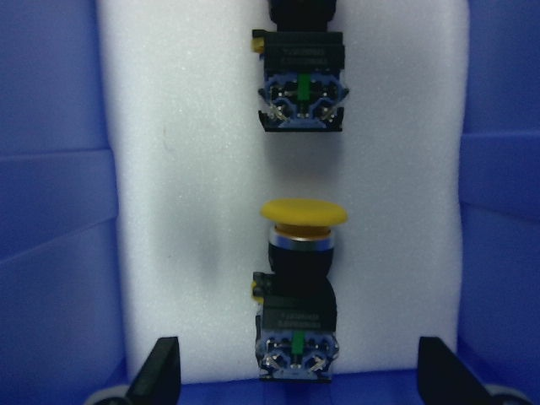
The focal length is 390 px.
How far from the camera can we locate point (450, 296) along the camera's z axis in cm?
20.0

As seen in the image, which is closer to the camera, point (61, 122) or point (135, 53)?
point (61, 122)

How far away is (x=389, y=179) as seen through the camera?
0.192 metres

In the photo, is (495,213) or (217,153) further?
(217,153)

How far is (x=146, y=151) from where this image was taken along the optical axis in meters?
0.188

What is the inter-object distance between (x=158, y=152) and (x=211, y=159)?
0.084 ft

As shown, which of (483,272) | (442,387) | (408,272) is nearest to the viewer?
(442,387)

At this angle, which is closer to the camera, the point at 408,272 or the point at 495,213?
the point at 495,213

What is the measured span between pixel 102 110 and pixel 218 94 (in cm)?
5.5

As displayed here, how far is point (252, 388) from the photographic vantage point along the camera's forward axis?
20.0 cm

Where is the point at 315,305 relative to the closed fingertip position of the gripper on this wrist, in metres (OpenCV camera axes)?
(0.006, -0.014, 0.009)

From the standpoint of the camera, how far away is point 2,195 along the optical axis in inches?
4.48

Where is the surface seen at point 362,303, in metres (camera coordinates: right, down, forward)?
(0.046, 0.051, 0.200)

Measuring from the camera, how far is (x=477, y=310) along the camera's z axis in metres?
0.184

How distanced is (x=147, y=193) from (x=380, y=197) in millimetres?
114

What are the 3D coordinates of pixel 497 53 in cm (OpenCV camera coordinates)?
(9.3, -6.2, 16.1)

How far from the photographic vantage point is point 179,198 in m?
0.192

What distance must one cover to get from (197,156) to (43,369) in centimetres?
10.6

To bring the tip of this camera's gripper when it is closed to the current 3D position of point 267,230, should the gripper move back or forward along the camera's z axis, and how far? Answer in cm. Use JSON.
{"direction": "forward", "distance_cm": 3.5}

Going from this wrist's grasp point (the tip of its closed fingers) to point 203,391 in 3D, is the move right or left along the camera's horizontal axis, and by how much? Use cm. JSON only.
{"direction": "left", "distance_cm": 4.7}

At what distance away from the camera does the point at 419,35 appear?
18.2 centimetres

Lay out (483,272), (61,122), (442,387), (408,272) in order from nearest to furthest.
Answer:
(442,387), (61,122), (483,272), (408,272)

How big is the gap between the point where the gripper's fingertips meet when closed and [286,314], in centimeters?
1.4

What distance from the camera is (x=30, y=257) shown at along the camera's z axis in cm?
12.7

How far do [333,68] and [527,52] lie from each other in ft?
0.231

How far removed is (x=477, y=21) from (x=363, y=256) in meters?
0.119

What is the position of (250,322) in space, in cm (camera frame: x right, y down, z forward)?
(-1.1, 6.1, 20.0)
